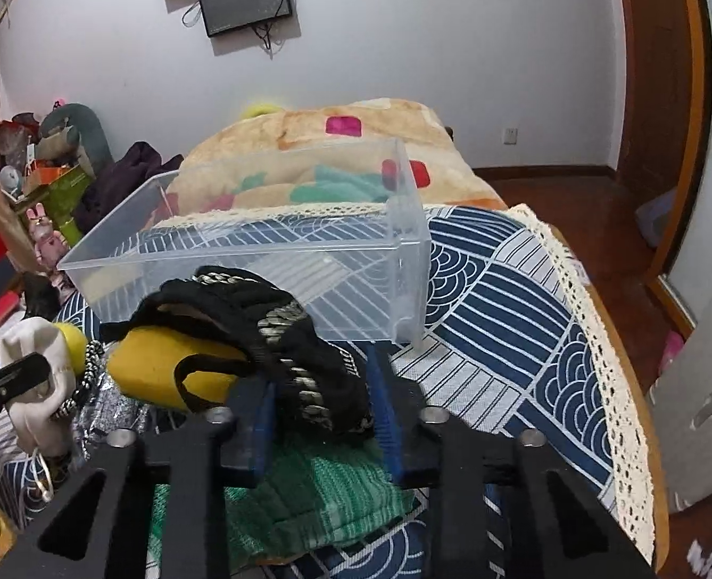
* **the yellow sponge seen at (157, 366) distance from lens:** 12.6cm
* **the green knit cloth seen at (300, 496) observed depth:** 9.9cm
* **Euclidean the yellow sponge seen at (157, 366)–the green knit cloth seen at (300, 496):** 8.5cm
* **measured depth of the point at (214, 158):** 70.0cm
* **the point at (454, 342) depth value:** 18.9cm
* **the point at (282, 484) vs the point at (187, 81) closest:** the point at (282, 484)
